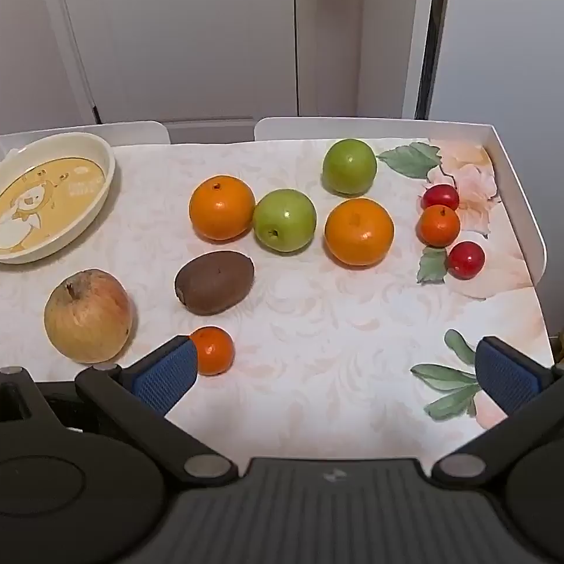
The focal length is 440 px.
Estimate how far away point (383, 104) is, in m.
0.745
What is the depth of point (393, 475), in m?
0.055
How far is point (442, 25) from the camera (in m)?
0.447
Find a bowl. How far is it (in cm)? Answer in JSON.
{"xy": [43, 193], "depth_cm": 42.3}
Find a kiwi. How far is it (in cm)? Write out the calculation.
Pixel: (212, 282)
Endpoints: (179, 299), (252, 263)
Apparent size = √((252 − 179)² + (299 − 263)²) = 81 px
Real size ≈ 6.5 cm
Distance from the camera = focal length × real size / apparent size = 440 × 6.5 / 81 = 35.3 cm
